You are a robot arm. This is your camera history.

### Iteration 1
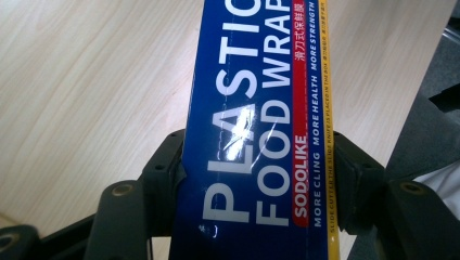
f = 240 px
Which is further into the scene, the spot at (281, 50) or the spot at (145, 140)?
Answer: the spot at (145, 140)
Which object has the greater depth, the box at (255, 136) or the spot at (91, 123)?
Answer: the spot at (91, 123)
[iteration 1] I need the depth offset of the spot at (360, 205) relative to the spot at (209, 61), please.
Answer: -2cm

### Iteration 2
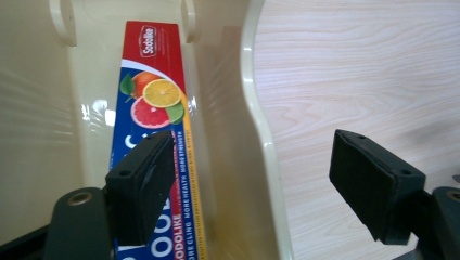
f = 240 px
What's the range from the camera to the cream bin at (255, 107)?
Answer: 16cm
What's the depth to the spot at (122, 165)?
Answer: 7cm
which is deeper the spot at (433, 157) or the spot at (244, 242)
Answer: the spot at (433, 157)
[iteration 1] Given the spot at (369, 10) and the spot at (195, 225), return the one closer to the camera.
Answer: the spot at (195, 225)
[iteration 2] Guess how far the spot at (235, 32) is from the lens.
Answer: 17cm
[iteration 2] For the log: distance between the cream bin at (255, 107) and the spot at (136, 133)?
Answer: 9cm
